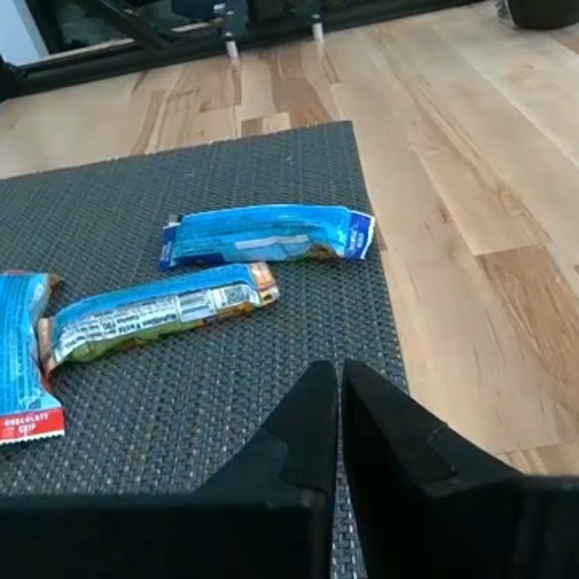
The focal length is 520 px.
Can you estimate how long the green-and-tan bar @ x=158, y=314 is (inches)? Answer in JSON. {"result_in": 4.7}
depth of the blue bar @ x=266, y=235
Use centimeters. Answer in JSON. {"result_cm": 29.8}
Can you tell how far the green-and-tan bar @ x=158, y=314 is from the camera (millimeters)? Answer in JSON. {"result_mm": 269}
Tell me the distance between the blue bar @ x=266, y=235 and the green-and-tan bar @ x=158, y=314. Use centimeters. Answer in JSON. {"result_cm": 7.6}
